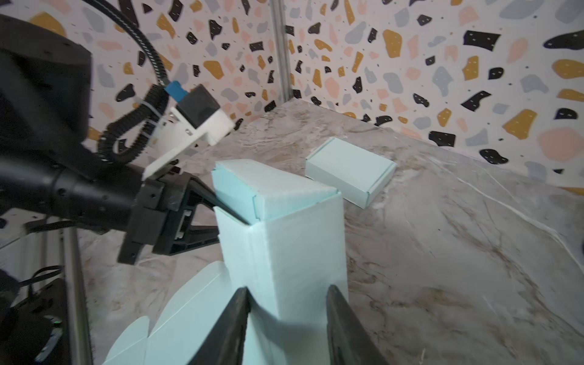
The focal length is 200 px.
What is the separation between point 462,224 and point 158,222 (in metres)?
0.43

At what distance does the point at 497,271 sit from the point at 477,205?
0.12 meters

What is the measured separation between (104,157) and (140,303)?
10.42 inches

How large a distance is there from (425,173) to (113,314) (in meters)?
0.60

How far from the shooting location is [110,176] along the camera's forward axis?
0.17 meters

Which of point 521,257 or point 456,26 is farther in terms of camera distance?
point 456,26

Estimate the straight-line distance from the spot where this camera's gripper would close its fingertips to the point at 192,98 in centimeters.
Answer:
17.0

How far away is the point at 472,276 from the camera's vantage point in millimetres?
289

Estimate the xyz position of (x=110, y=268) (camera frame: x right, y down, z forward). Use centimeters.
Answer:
(-31.8, 14.9, 36.9)

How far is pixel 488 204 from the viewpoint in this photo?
36.3 cm

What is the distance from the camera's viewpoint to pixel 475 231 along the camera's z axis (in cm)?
33.3

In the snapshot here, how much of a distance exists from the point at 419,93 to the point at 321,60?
0.975 ft

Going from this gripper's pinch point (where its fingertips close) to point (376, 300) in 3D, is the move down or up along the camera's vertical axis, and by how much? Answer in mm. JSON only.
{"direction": "down", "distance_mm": 105}

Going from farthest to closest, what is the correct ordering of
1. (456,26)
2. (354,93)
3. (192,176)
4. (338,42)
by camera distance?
(354,93), (338,42), (456,26), (192,176)

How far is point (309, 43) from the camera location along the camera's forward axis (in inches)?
24.87

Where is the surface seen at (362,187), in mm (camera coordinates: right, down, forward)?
(136, 13, 373)

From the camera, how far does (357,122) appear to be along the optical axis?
0.60 metres

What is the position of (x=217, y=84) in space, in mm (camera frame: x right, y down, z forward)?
(-213, -275, 627)

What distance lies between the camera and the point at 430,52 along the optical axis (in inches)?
17.11

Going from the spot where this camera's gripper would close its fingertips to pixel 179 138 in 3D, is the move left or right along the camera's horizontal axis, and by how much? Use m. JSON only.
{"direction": "left", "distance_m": 0.097}

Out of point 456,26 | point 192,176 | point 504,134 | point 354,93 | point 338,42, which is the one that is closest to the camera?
point 192,176

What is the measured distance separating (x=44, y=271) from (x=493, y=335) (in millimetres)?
688

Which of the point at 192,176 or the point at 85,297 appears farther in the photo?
the point at 85,297

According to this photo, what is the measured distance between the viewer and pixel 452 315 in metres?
0.26

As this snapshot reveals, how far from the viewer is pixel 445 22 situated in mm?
396

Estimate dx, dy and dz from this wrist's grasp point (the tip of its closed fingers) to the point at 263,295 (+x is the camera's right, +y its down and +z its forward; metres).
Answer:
(-0.008, -0.008, -0.013)

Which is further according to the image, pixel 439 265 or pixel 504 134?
pixel 504 134
